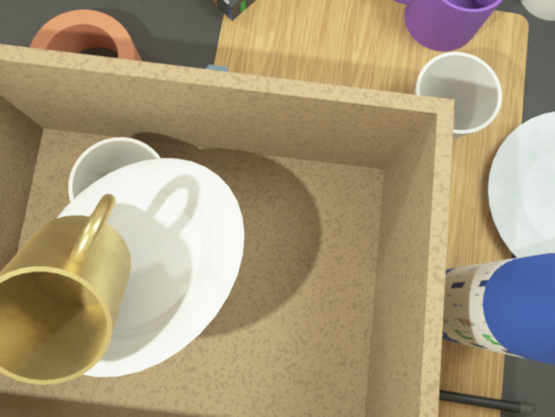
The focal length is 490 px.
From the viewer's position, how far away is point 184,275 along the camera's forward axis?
0.386 metres

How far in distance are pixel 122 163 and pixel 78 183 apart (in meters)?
0.066

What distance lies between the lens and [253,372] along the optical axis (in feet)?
1.632

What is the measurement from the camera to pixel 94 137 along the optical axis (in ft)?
1.759

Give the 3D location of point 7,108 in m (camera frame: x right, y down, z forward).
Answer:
(-0.254, -0.094, 0.463)

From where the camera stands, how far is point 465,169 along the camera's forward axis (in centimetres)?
54.6

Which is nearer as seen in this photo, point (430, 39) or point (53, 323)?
point (53, 323)

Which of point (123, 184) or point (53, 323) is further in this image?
point (123, 184)

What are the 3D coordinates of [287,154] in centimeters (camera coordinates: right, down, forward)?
(1.1, -5.8, 52.7)

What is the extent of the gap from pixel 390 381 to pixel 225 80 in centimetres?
28.2

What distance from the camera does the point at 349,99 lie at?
37.5 cm

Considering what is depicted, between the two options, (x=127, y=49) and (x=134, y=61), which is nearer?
(x=134, y=61)

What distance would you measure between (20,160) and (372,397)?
419mm

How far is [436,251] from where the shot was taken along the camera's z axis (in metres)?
0.356

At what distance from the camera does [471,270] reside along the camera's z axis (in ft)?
1.401

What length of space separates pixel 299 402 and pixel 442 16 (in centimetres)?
42.1

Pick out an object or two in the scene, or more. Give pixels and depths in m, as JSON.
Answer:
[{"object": "mug", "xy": [58, 306], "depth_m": 0.378}, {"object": "pen", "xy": [485, 402], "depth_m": 0.492}, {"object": "cup", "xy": [463, 87], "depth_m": 0.521}]

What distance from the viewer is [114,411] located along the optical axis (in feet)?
1.544
